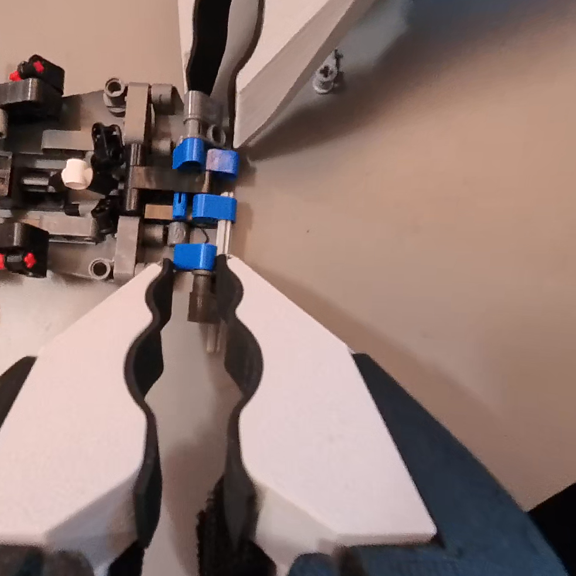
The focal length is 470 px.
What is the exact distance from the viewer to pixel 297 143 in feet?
0.597

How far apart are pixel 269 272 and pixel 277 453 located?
10.4cm

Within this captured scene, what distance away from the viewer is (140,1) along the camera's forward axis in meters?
0.185

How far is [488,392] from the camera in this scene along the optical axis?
6.86 inches

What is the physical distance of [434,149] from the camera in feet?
0.613

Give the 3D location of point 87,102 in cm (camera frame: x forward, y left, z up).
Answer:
(16.4, 7.4, 6.7)

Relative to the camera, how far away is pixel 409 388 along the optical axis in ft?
0.563

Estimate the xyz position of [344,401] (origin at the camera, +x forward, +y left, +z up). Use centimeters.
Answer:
(8.6, -0.9, -2.0)

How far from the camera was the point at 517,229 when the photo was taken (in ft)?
0.607

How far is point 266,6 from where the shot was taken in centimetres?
13.2

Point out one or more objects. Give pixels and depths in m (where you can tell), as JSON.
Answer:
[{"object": "small grey pin", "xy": [329, 71]}, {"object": "grey connector", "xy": [200, 105], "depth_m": 0.156}, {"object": "blue connector", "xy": [195, 257], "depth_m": 0.147}]

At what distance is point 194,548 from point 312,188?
0.134 meters

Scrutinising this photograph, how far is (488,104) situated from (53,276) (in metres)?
0.170

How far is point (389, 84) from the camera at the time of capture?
0.189 meters
